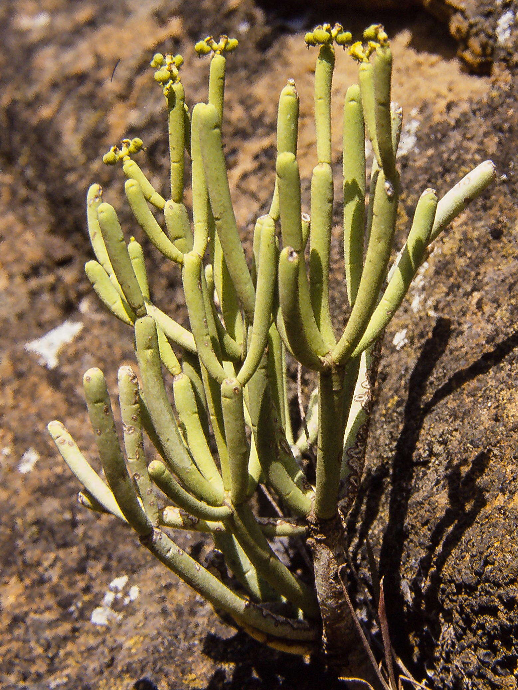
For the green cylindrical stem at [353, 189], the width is 9 mm.
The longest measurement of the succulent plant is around 268 mm.
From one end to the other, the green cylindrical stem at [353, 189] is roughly 101 mm.
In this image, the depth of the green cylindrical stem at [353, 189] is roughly 390 mm.
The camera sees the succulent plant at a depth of 371 mm.
